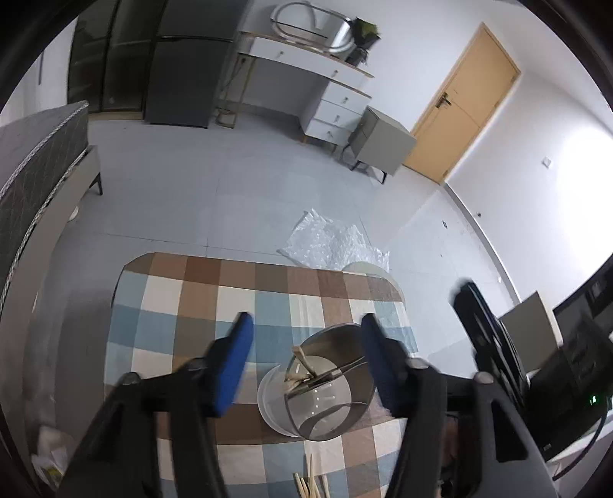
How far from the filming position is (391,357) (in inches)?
3.35

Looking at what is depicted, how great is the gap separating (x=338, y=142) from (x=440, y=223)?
1.133 m

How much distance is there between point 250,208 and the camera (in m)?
1.033

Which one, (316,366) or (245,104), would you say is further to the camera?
(245,104)

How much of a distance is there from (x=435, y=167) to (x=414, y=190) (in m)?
0.876

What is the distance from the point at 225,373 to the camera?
0.255 ft

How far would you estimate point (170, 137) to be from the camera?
1134 mm

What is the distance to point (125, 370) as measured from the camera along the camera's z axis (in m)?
0.233

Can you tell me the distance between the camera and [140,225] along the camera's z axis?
747mm

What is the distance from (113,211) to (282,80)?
166.4 cm

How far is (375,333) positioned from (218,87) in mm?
1643

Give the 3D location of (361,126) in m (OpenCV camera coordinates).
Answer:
(0.421, -1.020, 1.552)

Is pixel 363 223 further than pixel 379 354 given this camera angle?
Yes

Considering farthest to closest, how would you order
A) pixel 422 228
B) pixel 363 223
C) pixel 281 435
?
pixel 422 228 > pixel 363 223 > pixel 281 435

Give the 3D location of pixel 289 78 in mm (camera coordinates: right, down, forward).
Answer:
(-135, -1534, 1541)

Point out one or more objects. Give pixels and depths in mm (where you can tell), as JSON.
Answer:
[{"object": "metal holder", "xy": [330, 386]}, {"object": "white dish", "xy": [268, 405], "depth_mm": 240}]

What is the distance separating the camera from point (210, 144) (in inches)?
48.42

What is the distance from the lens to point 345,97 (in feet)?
4.440
